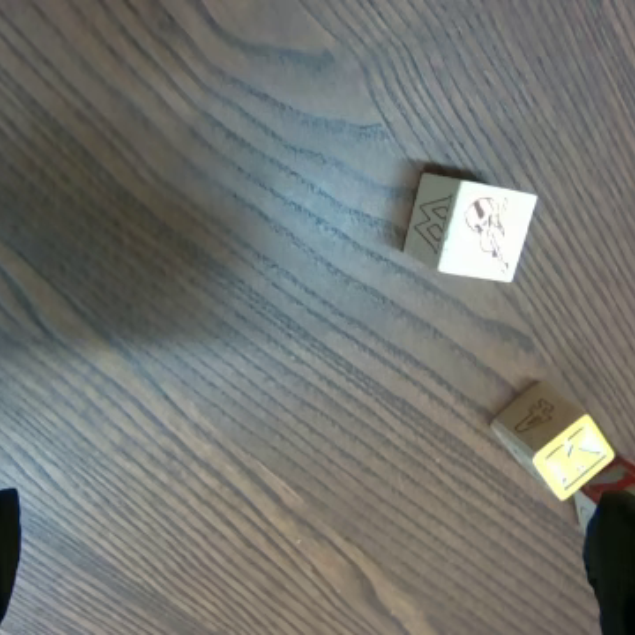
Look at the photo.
1. Report the distance the red-faced cube near (621, 477) lies ahead of the fingertips along the gripper's heading. I need it in centimetres.
14.0 centimetres
2. What's the straight-line gap from fingertip to the cream cube near (468, 228) (centimetres)?
13.0 centimetres
3. To grab the red-faced cube near (621, 477), do I steer left or right?
right
